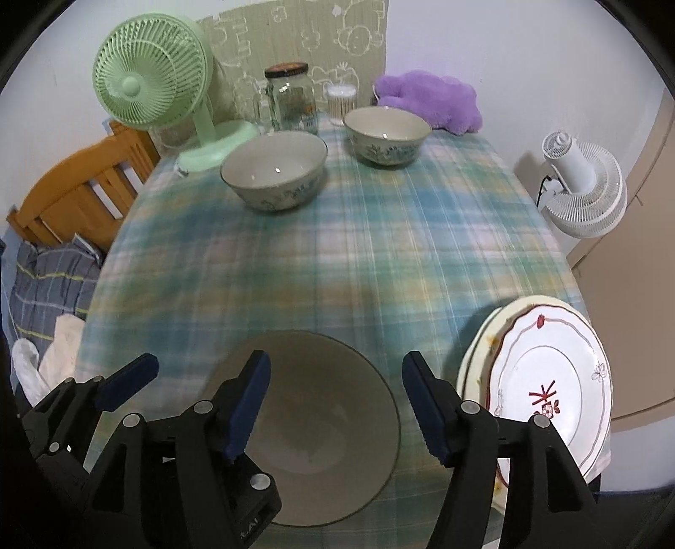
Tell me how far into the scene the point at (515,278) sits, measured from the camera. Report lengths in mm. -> Somewhere near 256 millimeters.
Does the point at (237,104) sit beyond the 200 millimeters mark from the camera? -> yes
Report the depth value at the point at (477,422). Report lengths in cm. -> Estimated at 6 centimeters.
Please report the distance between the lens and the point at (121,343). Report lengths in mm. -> 232 millimeters, roughly.
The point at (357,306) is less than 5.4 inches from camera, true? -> no
